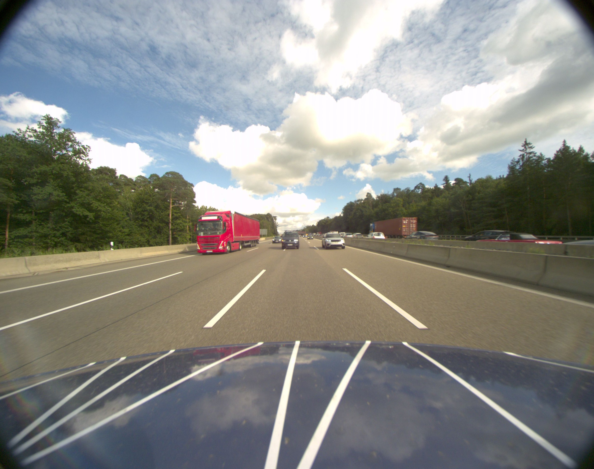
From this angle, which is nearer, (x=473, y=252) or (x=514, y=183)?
(x=473, y=252)

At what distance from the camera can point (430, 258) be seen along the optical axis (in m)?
10.3

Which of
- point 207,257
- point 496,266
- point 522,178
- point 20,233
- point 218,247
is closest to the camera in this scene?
point 496,266

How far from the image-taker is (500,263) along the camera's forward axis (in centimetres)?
670

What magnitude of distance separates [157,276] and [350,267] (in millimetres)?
8809

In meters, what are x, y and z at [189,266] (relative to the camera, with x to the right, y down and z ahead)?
(-6.15, 1.71, 11.83)

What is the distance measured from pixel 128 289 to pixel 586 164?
2653 inches

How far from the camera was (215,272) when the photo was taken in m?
9.85

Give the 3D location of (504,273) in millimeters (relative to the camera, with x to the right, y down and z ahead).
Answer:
(6432, 1128, 6512)

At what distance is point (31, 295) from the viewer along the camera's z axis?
6631 mm

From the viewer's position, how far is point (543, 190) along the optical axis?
45585 millimetres

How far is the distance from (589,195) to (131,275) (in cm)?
7211

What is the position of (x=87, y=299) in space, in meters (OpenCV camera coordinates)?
(-6.02, 1.79, 5.96)

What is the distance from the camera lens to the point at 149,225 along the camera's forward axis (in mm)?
54399

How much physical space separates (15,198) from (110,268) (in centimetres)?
3960

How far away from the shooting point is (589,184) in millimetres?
37908

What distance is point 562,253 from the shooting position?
608 cm

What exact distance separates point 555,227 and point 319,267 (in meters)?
66.6

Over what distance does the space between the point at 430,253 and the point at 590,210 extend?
197 ft

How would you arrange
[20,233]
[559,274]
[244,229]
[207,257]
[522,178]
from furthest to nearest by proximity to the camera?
[522,178] → [20,233] → [244,229] → [207,257] → [559,274]

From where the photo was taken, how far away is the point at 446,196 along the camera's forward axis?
6985 centimetres

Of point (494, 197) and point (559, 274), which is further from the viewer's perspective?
point (494, 197)

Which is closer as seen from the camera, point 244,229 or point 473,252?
point 473,252
